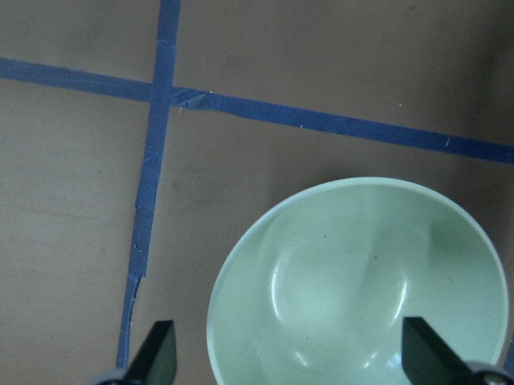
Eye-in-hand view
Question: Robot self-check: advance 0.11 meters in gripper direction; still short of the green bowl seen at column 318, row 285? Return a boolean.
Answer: False

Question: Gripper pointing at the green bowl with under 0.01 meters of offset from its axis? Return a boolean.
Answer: False

